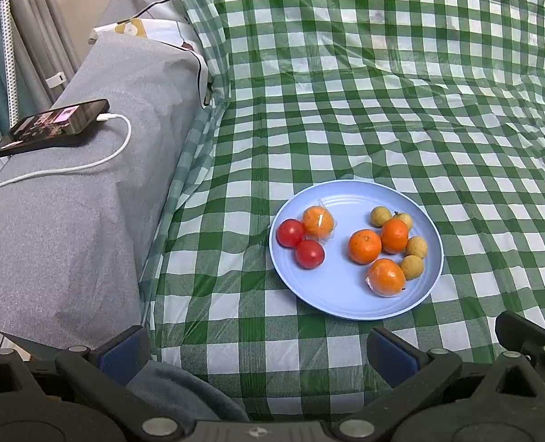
> What depth does the camera see the green checked cloth @ [405, 119] at? (in cm)
54
> How much further from the lens than the grey covered ledge @ [58, 218] is the phone @ [52, 127]? (in cm)
6
> Quick one: the light blue plate @ [342, 299] or point [178, 132], which is farther out from the camera?
point [178, 132]
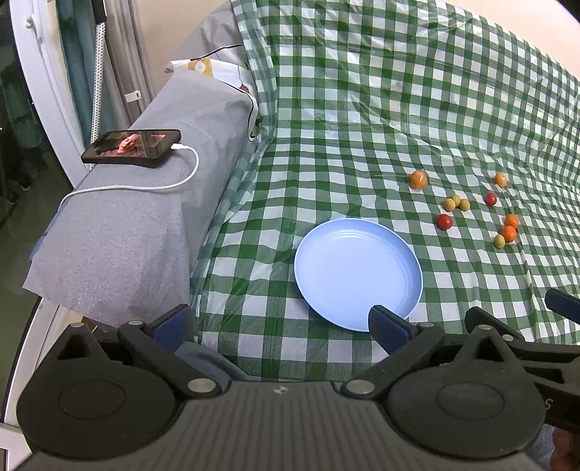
> What depth does the camera see the green checked cloth @ [362, 119] at? (in cm)
62
> How much further from the lens than the grey covered ledge @ [145, 202] is the pale blue plate @ [319, 250]? (in cm)
13
> Quick one: point [182, 376] or the phone @ [131, 148], which is farther out from the camera?
phone @ [131, 148]
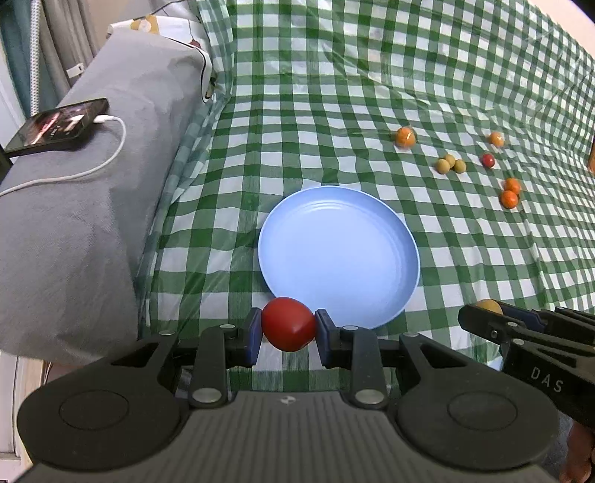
> What depth does the camera see the red tomato @ [288, 322] at? (in cm)
13
> How much further from the lens than the grey cushion @ [93, 185] is the green-and-white checked cloth @ [334, 93]? (in cm)
31
> Quick one: point [79, 216] or the empty light-blue plate @ [334, 222], which is farther out from the camera?
empty light-blue plate @ [334, 222]
